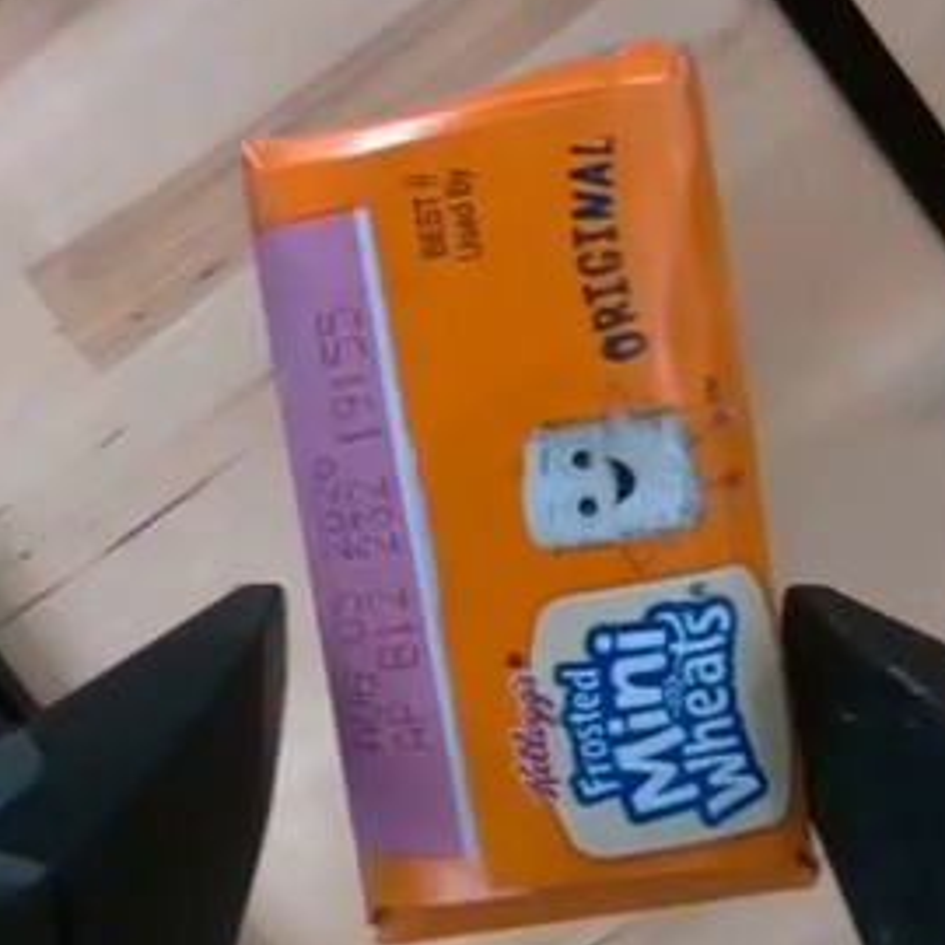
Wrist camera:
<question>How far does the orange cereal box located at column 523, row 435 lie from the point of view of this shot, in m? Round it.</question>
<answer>0.09</answer>
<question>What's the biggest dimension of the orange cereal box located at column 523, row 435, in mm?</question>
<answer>70</answer>
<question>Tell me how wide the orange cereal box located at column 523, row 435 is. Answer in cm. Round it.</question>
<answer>4</answer>
